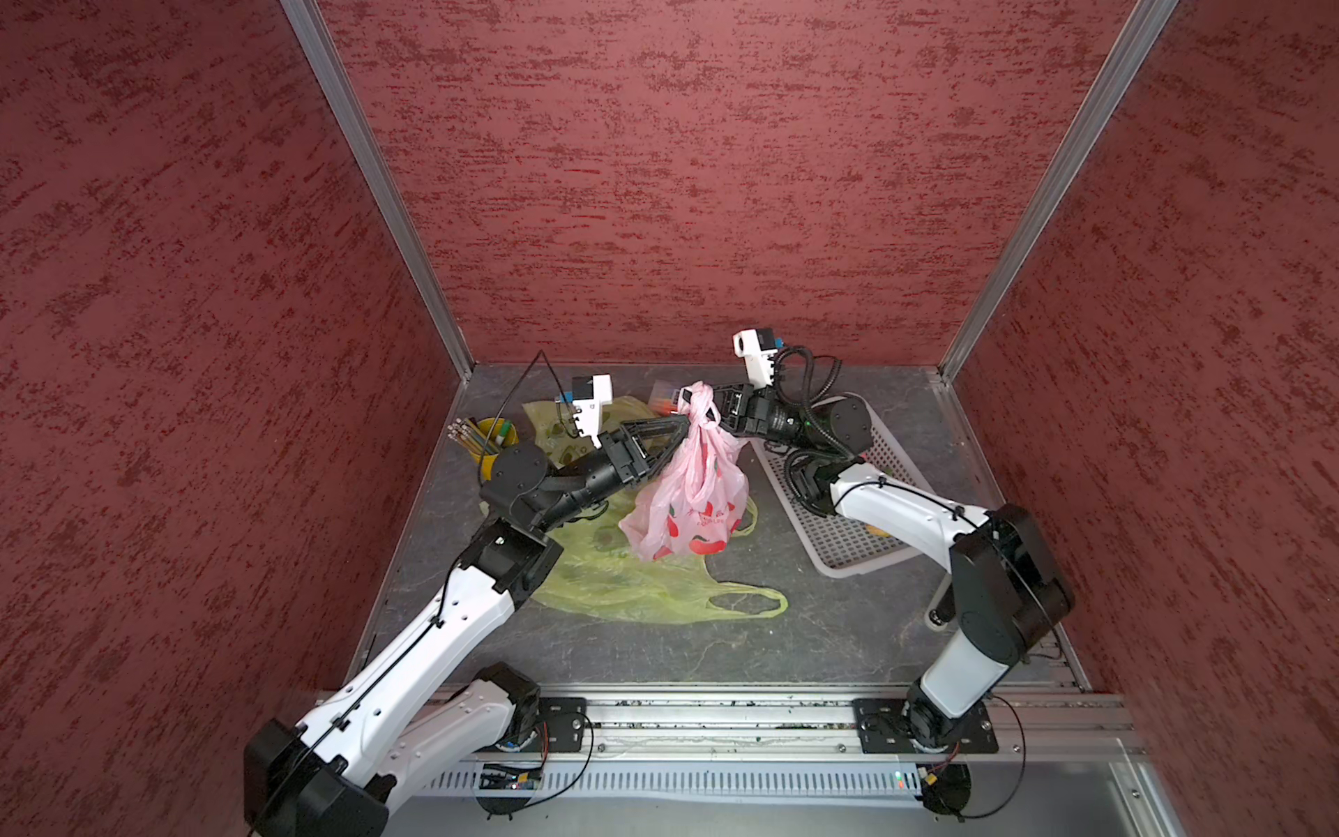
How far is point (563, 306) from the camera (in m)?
1.12
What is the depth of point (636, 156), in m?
0.87
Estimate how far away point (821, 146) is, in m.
0.86
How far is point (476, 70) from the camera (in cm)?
77.8
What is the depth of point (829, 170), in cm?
89.0
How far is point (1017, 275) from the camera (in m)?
1.03
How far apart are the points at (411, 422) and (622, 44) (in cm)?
78.7
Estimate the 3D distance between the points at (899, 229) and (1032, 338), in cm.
33.6
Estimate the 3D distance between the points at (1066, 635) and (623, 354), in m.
1.05
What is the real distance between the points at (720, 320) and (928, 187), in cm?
47.5
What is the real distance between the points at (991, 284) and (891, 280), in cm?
20.3
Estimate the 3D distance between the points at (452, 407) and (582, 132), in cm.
70.4
